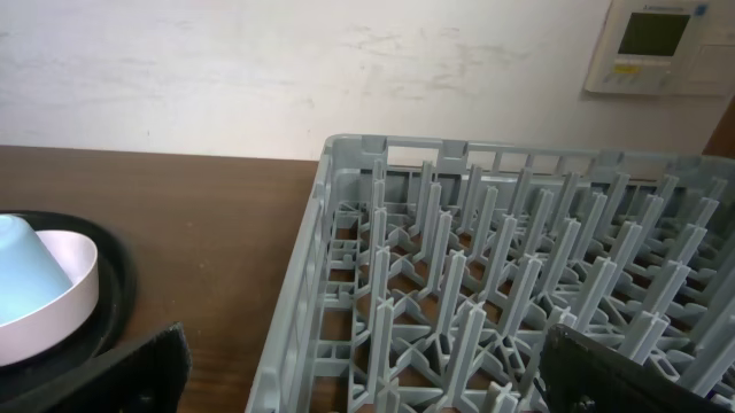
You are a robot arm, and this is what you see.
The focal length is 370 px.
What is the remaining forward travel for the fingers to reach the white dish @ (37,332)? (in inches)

5.1 in

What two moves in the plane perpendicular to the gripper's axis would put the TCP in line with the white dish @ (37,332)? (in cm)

23.7 cm left, 12.3 cm down

